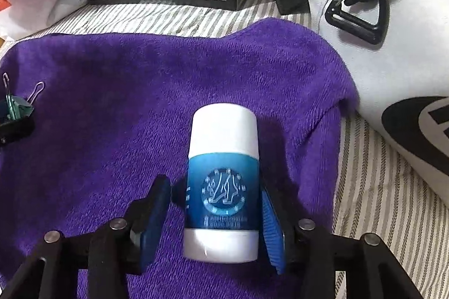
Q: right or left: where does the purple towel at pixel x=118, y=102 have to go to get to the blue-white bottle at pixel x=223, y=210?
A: right
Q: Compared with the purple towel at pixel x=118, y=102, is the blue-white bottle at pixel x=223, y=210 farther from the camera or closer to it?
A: closer
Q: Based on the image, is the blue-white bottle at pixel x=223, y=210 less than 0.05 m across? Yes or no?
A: yes
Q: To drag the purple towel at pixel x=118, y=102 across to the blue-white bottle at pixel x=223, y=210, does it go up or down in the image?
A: down
